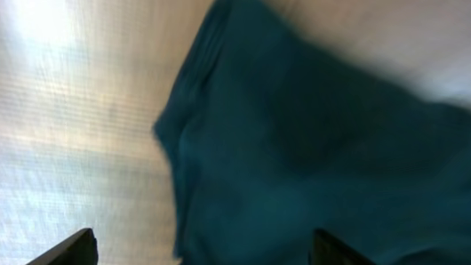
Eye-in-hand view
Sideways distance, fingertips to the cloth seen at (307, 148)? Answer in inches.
Roughly 2.3 in right for the cloth seen at (307, 148).
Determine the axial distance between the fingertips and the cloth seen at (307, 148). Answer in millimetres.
74 mm in the pointing direction.
